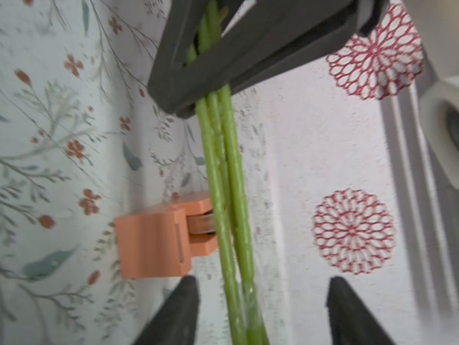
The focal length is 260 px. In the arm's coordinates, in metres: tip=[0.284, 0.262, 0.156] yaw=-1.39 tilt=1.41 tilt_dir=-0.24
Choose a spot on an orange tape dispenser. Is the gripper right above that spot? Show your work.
Orange tape dispenser: pixel (154, 239)
Going straight down, the gripper lands at: (18, 309)
Error right in the picture ≈ 0.045 m
Error up in the picture ≈ 0.046 m
Picture right, in the arm's axes = (cos(yaw), sin(yaw)) = (cos(-1.39), sin(-1.39)) = (0.180, -0.984)
Picture up, in the arm's axes = (-sin(yaw), cos(yaw)) = (0.984, 0.180)
Move = error right × picture right + error up × picture up = 0.045 × (0.180, -0.984) + 0.046 × (0.984, 0.180) = (0.053, -0.036) m
New position = tip + move = (0.284, 0.262) + (0.053, -0.036) = (0.337, 0.226) m
Length of the move = √(0.053² + (-0.036)²) = 0.064 m
Lined up (within 0.02 m)? 0.064 ≥ 0.02, so no
